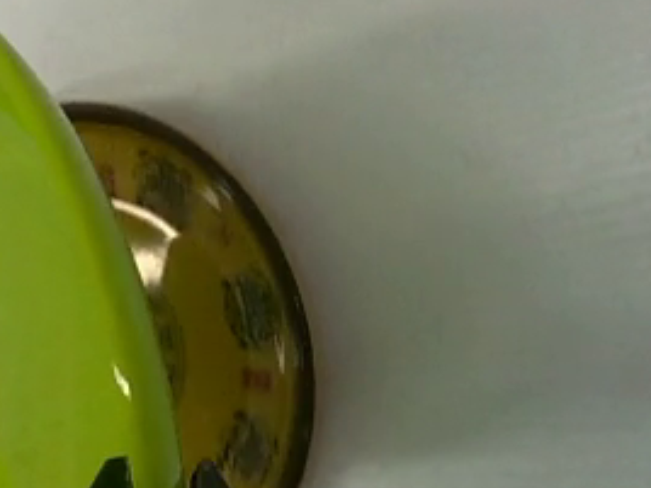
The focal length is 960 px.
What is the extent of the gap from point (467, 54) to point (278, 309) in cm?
7.6

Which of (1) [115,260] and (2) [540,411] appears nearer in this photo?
(1) [115,260]

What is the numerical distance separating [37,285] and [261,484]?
0.096 metres

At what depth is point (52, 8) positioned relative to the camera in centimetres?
28.2

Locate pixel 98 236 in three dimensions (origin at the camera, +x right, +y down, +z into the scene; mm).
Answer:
(-30, -1, 124)

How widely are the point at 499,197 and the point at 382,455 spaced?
71mm

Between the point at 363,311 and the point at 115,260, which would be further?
the point at 363,311

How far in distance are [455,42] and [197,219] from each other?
0.078m

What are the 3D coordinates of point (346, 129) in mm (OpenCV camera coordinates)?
(4, -28, 247)

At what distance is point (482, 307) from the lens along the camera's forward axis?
23.6 cm

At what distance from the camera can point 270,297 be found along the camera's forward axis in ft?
0.816

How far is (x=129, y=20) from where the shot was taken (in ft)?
0.888

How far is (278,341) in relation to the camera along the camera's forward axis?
0.250m

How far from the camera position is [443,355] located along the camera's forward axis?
0.788 feet

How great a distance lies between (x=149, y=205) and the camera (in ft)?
0.855

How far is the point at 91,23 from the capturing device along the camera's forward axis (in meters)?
0.277

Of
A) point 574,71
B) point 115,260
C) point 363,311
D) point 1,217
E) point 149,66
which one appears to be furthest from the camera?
point 149,66
